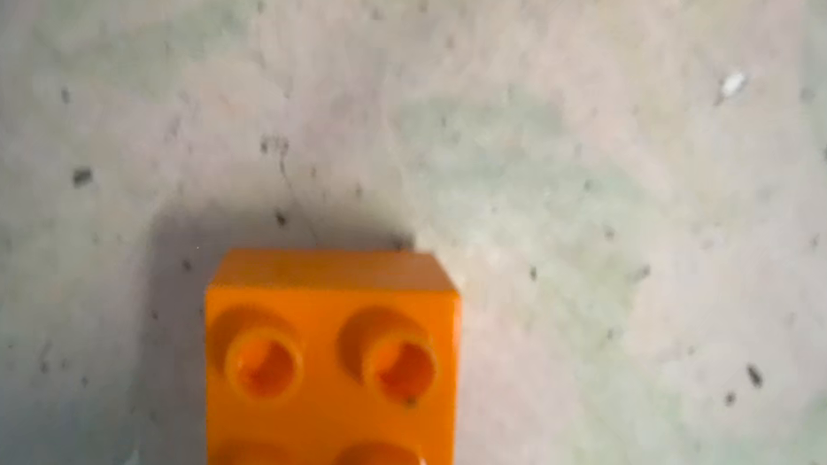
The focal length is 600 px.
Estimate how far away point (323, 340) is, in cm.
7.4
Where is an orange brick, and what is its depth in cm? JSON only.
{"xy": [329, 404], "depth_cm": 7.5}
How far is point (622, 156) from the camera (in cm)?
9.3
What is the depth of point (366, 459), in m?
0.074
